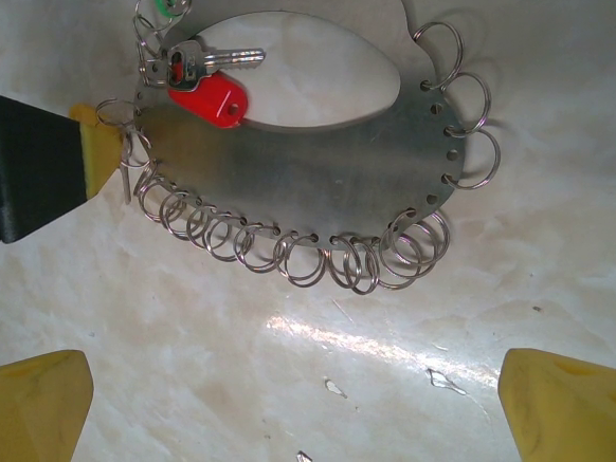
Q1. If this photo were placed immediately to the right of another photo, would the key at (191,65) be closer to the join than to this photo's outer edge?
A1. yes

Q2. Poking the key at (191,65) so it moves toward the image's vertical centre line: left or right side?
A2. left

